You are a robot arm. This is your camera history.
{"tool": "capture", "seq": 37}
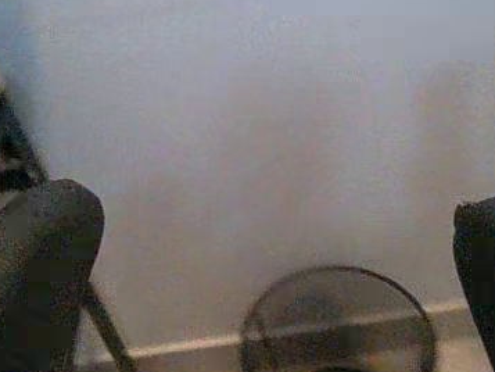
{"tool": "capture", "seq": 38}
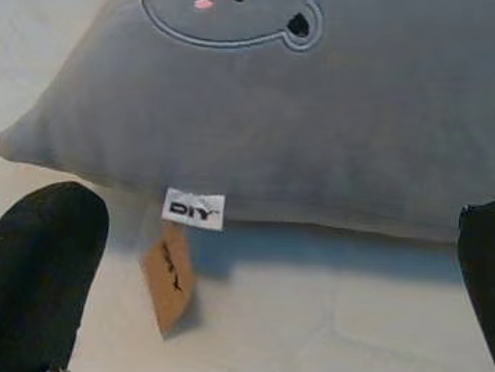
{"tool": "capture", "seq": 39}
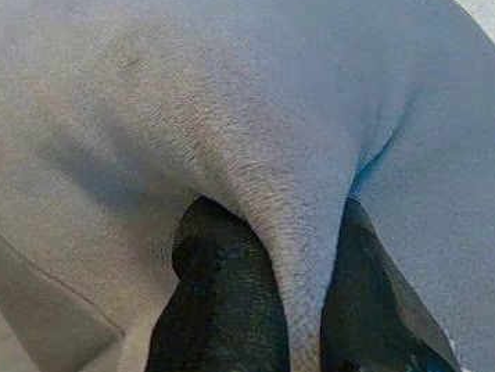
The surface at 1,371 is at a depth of 341 millimetres.
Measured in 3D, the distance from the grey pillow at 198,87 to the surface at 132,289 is 48 millimetres.
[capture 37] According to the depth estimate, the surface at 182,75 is 676 millimetres from the camera.
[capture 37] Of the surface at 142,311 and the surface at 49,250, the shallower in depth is the surface at 49,250.
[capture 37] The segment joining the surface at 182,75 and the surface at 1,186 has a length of 252 millimetres.
